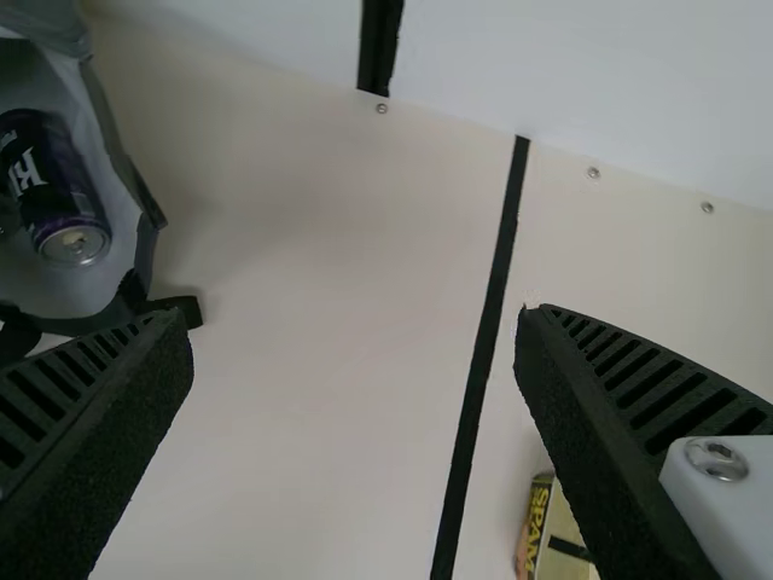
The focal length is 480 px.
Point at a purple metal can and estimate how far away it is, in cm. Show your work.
Pixel: (41, 163)
Edge pixels: (16, 202), (86, 171)
Size in pixels = sqrt((86 - 16)^2 + (202 - 171)^2) = 77 px
Physical size: about 6.3 cm
Distance = focal length * physical size / size in pixels = 480 * 6.3 / 77 = 39.3 cm
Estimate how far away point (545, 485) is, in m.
0.388
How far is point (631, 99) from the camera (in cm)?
47.5
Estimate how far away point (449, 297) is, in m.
0.470
